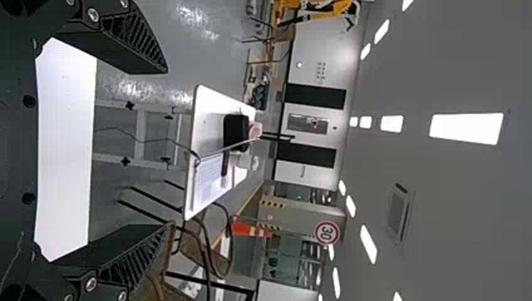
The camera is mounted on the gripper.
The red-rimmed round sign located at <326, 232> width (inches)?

Best guess: 16.5 in.

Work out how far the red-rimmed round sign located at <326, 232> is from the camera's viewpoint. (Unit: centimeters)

Estimated at 482.0 cm.

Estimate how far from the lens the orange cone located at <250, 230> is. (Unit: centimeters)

I'd estimate 479.1 cm.

